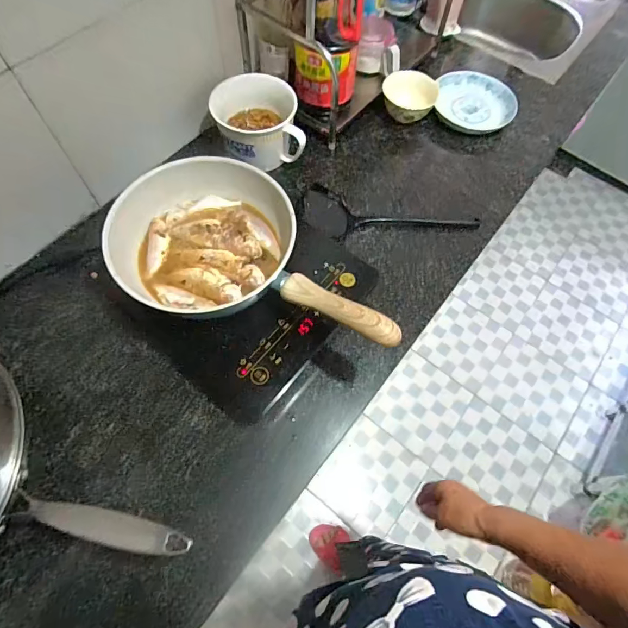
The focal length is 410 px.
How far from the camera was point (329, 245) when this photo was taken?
696 millimetres

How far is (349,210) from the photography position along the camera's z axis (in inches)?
29.35

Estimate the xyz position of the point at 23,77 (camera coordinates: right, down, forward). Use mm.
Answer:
(-378, -308, 529)

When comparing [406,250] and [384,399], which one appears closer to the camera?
[406,250]

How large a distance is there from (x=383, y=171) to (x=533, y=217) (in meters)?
1.199

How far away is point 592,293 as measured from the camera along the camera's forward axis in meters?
1.619

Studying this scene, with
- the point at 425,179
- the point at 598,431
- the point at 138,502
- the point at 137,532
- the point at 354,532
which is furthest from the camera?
the point at 598,431

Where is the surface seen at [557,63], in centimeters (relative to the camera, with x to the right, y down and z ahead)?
(58.9, -60.6, 98.3)

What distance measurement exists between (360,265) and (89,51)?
51.4 cm

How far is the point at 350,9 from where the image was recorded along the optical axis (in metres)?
0.669

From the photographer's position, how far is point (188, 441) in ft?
1.830

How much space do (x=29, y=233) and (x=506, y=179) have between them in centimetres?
85.5

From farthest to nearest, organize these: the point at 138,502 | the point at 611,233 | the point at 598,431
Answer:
the point at 611,233, the point at 598,431, the point at 138,502

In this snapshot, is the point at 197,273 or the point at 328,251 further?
the point at 328,251

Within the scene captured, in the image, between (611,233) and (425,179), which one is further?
(611,233)

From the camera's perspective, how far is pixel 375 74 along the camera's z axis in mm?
853

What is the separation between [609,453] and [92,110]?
1623 mm

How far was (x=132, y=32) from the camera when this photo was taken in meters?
0.625

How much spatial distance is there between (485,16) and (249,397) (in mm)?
1255

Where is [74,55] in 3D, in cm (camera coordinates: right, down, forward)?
(-34.1, -36.8, 57.8)

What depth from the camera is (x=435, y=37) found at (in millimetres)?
930

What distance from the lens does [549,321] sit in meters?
1.558

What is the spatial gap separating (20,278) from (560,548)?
82.1 centimetres
